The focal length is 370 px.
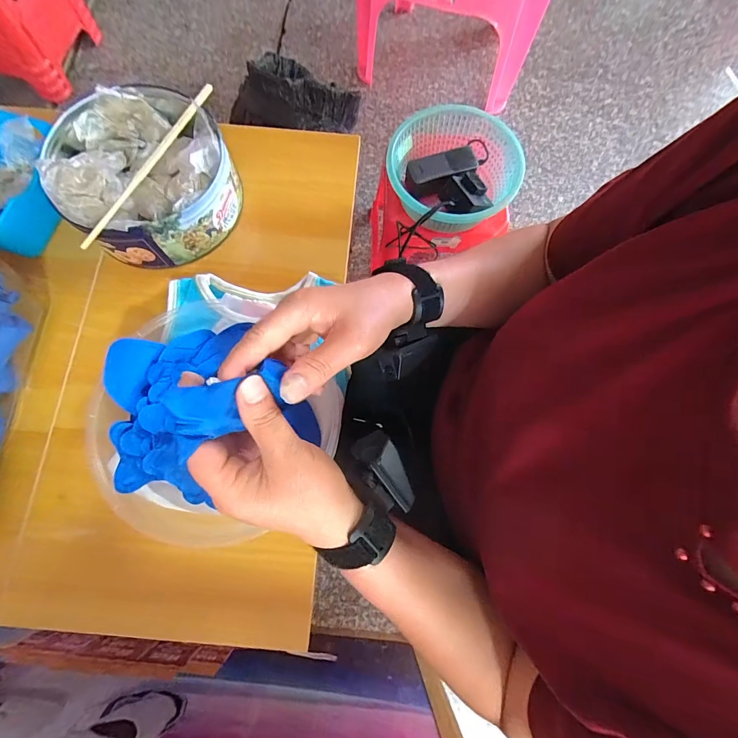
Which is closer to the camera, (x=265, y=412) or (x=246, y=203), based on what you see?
(x=265, y=412)

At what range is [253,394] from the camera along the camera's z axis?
23.3 centimetres

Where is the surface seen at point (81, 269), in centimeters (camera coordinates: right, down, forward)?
(-34.5, -11.9, 44.7)

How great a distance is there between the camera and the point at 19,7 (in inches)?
34.13

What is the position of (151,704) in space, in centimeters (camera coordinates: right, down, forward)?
(-28.3, 43.7, 48.6)

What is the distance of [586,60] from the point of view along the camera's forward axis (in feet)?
3.681

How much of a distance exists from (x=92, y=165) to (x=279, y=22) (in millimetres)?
1087

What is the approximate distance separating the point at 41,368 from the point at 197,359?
18.4 centimetres

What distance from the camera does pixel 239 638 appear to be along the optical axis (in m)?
0.343

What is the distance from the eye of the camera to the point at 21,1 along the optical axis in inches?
34.20

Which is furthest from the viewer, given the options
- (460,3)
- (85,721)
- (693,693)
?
(460,3)

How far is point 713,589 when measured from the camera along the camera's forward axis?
0.160 m

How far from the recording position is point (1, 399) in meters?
0.395

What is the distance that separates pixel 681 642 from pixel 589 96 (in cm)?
138.7

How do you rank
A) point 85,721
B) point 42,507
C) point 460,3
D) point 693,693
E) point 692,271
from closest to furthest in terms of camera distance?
point 693,693, point 692,271, point 42,507, point 85,721, point 460,3

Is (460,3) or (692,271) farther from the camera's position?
(460,3)

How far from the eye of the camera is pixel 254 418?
0.773 ft

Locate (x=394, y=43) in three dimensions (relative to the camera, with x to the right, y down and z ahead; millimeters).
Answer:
(77, -968, 1111)

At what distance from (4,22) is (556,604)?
1.480 meters

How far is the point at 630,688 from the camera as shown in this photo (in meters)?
0.179

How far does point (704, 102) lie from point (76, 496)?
1692mm

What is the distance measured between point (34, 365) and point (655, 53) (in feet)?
5.541

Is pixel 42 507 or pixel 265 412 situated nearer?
pixel 265 412
